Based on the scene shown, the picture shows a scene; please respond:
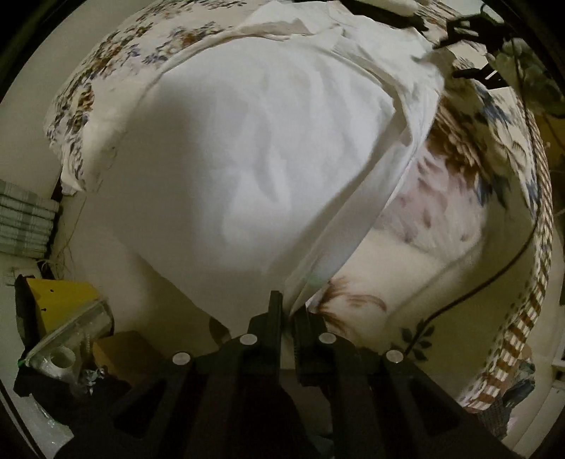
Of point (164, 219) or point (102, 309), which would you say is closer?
point (164, 219)

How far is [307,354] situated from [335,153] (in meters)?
0.178

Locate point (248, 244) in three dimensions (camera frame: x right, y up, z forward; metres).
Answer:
(-0.032, -0.003, 0.200)

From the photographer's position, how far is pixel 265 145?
0.673 ft

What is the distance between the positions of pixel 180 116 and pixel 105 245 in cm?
91.3

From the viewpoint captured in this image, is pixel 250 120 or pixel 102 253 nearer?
pixel 250 120

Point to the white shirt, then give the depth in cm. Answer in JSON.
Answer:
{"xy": [247, 159], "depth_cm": 20.6}

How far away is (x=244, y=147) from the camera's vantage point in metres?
0.207

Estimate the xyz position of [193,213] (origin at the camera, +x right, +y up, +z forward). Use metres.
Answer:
(-0.093, 0.028, 0.209)

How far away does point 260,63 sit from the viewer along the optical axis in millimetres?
207

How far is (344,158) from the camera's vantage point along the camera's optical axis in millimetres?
190

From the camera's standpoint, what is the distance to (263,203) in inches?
7.87

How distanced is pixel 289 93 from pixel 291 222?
0.150 metres

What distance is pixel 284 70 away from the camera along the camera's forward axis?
20.5 cm

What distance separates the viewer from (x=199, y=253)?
0.206m

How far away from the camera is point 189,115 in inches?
8.39

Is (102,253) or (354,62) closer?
(354,62)

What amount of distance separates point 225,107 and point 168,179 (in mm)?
105
